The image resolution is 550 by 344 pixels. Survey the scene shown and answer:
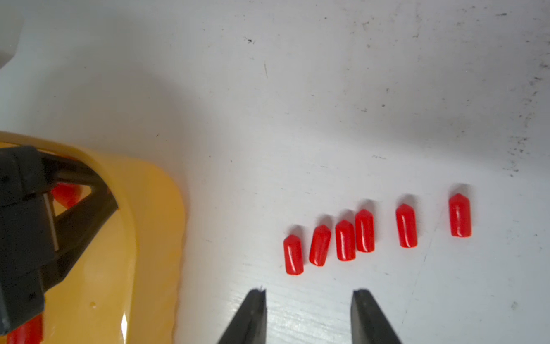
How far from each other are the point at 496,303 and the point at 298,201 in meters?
0.137

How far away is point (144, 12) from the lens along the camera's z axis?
0.698ft

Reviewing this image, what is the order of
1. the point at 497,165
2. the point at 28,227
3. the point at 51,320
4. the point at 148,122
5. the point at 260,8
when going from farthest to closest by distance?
the point at 51,320, the point at 148,122, the point at 260,8, the point at 497,165, the point at 28,227

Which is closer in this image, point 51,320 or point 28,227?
point 28,227

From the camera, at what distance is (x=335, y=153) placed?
0.608 ft

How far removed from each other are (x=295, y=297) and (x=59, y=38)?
0.854ft

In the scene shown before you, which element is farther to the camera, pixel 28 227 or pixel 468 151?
pixel 468 151

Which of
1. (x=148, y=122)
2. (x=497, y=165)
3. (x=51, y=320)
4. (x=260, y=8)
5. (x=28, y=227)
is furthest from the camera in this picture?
(x=51, y=320)

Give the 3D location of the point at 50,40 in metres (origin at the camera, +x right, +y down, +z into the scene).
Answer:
(-0.178, -0.099, 0.234)

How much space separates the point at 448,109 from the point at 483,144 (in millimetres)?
29

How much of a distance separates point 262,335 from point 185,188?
0.137 m

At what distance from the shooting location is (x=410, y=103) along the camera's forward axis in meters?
0.171

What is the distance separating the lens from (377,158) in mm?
179

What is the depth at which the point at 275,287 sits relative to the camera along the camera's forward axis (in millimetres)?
202

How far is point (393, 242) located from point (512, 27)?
5.79 inches

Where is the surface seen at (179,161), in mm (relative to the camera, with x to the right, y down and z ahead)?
(-69, -9, 213)

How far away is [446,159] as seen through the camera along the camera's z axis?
0.553ft

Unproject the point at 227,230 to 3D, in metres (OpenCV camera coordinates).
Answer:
(-0.033, 0.038, 0.208)

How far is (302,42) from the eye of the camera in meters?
0.185

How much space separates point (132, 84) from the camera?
21.9 centimetres

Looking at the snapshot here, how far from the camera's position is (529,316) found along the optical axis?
0.164 meters

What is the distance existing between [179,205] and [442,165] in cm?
18.0

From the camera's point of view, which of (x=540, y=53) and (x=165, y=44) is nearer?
(x=540, y=53)
